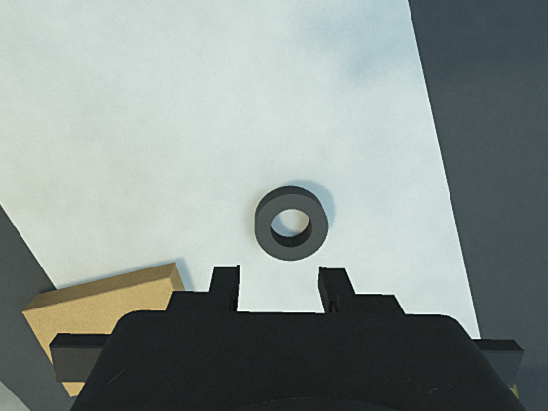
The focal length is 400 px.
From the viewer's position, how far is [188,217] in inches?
12.51

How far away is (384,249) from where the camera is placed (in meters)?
0.34

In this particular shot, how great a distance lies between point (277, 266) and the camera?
1.107 ft

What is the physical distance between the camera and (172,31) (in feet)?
0.88

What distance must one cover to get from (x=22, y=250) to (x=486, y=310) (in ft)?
1.32

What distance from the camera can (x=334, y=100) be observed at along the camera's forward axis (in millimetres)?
290

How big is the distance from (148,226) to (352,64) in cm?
19.8

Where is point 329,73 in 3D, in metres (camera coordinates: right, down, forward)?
(0.039, -0.093, 0.283)

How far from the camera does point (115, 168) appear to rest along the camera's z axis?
0.30 m

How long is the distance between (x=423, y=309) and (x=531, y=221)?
11.5 cm

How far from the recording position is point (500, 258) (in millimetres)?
345

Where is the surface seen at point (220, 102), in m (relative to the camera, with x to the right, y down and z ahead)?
(-0.038, -0.075, 0.286)

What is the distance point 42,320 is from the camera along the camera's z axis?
0.32 m

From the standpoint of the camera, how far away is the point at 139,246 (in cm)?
32.5

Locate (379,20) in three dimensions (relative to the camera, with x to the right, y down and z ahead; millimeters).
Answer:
(71, -125, 272)

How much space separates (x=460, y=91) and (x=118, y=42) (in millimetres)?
244
